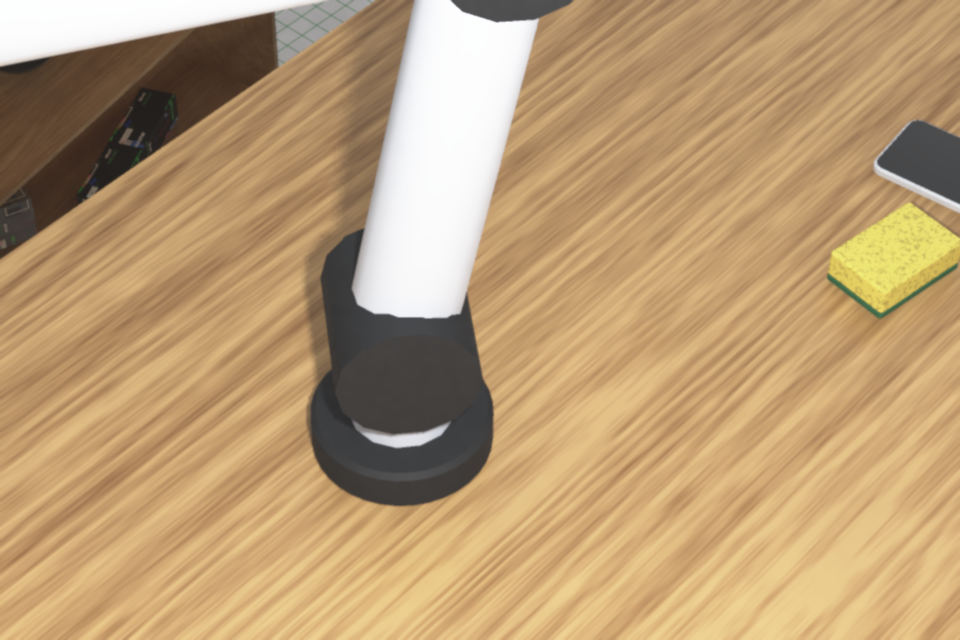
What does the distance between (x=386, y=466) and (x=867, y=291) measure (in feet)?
1.315

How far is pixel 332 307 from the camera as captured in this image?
1581 mm

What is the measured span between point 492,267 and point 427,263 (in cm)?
30.1

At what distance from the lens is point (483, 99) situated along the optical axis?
55.38 inches

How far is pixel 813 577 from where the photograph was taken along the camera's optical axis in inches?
62.98

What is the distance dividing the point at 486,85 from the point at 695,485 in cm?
39.1

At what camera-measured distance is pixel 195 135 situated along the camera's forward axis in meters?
1.899

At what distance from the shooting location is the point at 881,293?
1747 millimetres

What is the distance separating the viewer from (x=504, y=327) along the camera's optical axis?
5.763 feet

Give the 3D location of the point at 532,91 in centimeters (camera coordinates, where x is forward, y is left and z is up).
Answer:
(194.0, -4.3, 18.9)

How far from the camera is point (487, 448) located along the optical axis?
1653 mm

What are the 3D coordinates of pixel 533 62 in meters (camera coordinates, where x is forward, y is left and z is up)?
(1.965, -0.045, 0.215)

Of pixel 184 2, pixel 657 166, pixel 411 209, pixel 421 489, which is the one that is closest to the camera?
pixel 184 2

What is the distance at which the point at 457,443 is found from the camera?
5.356ft

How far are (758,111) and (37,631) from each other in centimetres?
74.0

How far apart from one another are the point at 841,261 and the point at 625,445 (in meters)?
0.232

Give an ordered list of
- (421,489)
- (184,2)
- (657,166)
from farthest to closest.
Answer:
(657,166), (421,489), (184,2)

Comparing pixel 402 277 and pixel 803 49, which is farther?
pixel 803 49

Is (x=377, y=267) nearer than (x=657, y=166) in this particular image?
Yes

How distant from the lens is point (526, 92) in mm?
1939

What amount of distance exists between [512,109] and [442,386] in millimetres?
220

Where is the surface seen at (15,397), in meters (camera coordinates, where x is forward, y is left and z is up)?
(1.704, 0.337, -0.056)
